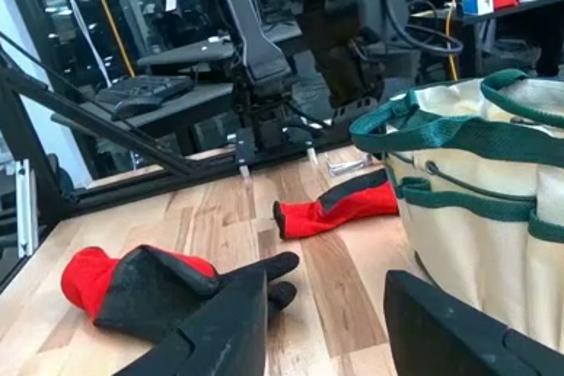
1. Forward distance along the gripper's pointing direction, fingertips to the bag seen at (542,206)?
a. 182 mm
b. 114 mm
b
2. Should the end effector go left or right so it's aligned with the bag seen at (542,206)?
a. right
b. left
a
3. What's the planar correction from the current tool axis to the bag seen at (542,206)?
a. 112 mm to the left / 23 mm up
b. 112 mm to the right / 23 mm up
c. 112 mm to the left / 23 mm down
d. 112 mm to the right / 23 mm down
d
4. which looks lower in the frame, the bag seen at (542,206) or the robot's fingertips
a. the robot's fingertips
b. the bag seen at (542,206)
a
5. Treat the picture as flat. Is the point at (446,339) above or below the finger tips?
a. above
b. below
b
